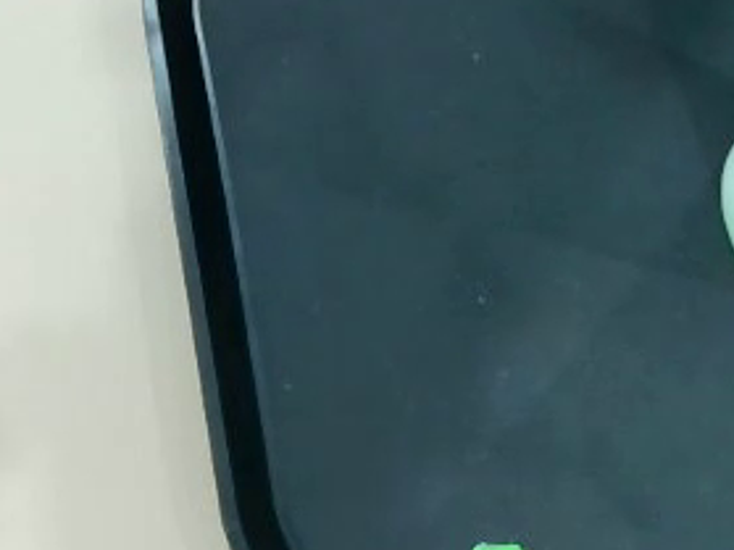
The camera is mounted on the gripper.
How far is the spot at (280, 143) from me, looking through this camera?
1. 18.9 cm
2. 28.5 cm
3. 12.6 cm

2

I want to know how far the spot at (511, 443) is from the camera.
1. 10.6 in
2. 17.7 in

1

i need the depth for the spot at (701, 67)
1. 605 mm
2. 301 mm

2

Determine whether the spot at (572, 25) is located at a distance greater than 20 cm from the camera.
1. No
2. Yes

2

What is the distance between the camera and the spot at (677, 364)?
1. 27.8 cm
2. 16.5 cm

1

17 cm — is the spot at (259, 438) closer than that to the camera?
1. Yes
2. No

2

